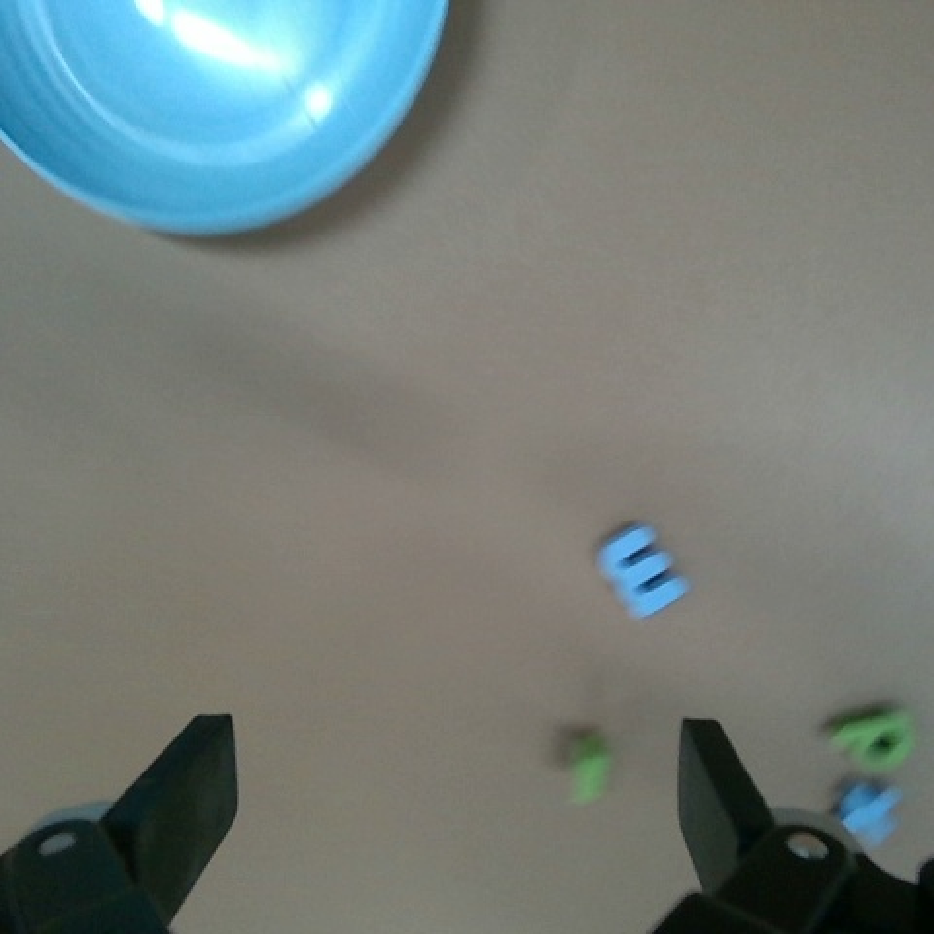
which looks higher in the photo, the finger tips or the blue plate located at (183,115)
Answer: In the photo, the blue plate located at (183,115) appears higher than the finger tips.
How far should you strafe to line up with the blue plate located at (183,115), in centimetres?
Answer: The lateral shift required before the jaws line up with the blue plate is 11.5 centimeters left.
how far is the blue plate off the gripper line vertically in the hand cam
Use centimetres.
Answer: Looking through the wrist camera, the vertical separation between the gripper's forward line and the blue plate is 19.1 centimeters up.
